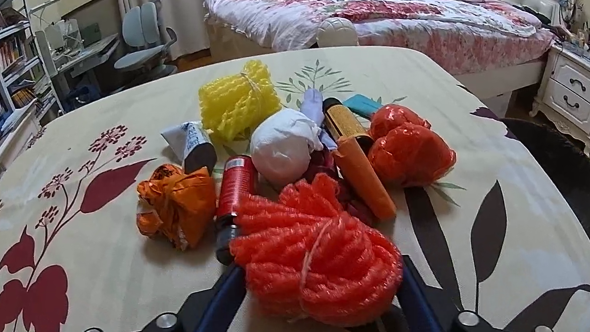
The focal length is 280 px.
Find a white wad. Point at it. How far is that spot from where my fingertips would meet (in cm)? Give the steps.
Where the fingertips would meet: pixel (316, 267), depth ≈ 13.1 cm
White wad: pixel (284, 152), depth ≈ 15.2 cm
Forward = object depth − fingertip depth = 15.2 − 13.1 = 2.1 cm
Right of the fingertips ≈ -1.8 cm
Down from the fingertips ≈ -5.8 cm
Total distance = √(forward² + right² + down²) = √(2.1² + (-1.8)² + (-5.8)²) = 6.4 cm
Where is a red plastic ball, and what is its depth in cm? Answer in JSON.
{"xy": [409, 154], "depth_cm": 15.5}
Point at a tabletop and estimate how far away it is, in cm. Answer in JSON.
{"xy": [87, 170], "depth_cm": 21.9}
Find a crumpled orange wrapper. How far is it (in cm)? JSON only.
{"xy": [176, 205], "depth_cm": 13.8}
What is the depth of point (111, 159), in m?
0.23
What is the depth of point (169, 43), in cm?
183.3
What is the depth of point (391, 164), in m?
0.16
